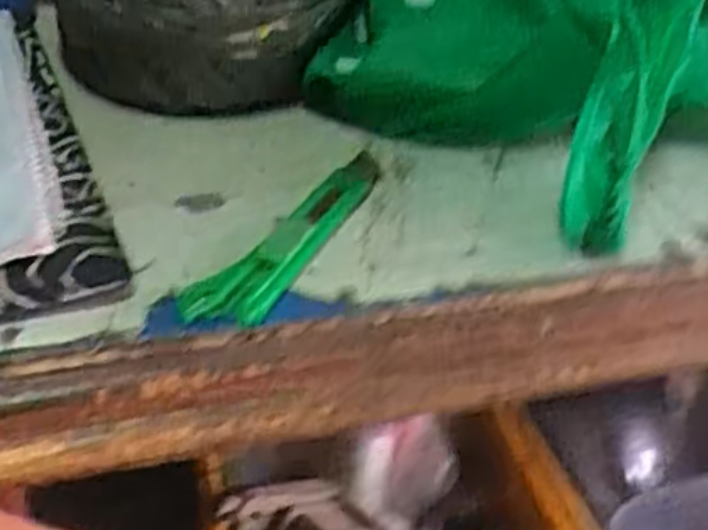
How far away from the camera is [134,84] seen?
556mm

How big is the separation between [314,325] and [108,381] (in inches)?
3.66

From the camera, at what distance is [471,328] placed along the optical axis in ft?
1.433

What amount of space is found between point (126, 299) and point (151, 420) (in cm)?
5.6

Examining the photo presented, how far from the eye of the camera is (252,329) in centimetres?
40.8

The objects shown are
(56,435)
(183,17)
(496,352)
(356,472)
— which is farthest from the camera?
(356,472)

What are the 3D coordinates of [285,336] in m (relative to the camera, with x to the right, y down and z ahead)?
(-0.030, 0.032, 0.413)

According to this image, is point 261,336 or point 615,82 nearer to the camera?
point 261,336

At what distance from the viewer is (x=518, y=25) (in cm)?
48.5

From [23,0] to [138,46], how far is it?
11.1cm

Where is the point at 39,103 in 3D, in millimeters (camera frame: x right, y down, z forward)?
(-177, -91, 515)

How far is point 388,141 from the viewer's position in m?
0.524

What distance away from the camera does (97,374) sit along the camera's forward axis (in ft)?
1.270

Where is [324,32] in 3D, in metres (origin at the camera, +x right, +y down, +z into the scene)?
(-0.016, -0.131, 0.524)

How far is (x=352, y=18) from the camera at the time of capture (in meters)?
0.528

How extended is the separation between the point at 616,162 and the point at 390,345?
13.4cm

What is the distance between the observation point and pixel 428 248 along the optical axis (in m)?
0.456

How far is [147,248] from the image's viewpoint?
44.2 cm

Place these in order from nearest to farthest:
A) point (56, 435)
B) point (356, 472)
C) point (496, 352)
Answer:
point (56, 435) → point (496, 352) → point (356, 472)

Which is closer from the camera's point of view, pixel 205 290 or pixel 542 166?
pixel 205 290

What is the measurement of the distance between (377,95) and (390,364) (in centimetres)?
17.2

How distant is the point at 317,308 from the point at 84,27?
235mm

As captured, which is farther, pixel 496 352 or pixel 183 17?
pixel 183 17
